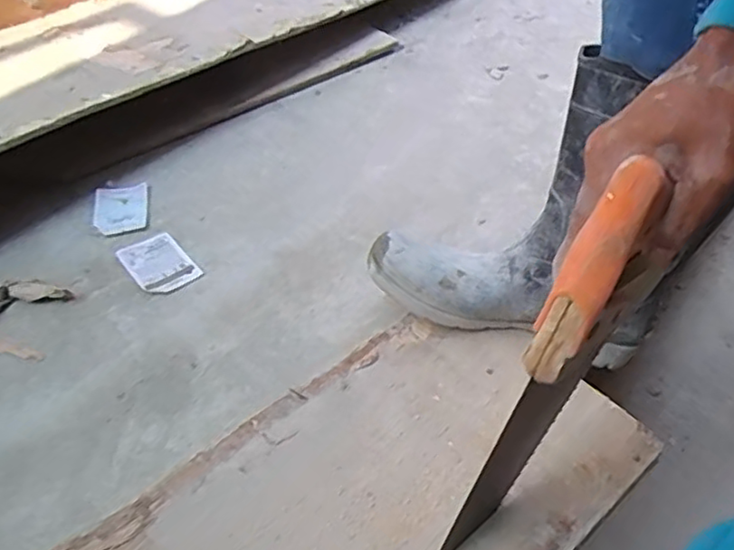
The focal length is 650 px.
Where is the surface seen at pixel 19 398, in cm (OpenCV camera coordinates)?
(-30.3, 10.8, 58.9)

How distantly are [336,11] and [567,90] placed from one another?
366 mm

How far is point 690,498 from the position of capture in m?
0.78

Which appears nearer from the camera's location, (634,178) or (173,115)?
(634,178)

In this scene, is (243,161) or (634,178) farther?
(243,161)

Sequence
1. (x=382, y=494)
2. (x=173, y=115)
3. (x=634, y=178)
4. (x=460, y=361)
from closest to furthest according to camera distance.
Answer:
(x=634, y=178)
(x=382, y=494)
(x=460, y=361)
(x=173, y=115)

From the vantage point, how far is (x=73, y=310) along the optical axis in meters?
0.66

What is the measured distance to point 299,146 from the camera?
870mm

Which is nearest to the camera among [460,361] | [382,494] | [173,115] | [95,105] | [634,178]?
[634,178]

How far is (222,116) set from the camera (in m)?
0.89

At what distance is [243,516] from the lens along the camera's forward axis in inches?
18.84

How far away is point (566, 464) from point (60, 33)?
858 millimetres

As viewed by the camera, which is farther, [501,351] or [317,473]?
[501,351]

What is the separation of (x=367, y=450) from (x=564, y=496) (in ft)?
0.51

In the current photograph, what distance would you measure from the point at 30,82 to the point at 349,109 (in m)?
0.40

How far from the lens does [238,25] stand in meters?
0.93

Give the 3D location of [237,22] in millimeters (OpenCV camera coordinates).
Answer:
(-184, -361, 941)

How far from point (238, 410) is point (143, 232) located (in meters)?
0.27

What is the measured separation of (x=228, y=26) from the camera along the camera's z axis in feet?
3.04

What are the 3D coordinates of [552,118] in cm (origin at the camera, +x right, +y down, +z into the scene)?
(25.5, -21.5, 87.7)

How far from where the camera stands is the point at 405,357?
0.58 m

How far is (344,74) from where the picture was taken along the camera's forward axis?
98.2cm

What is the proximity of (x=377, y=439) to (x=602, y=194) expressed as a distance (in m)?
0.29
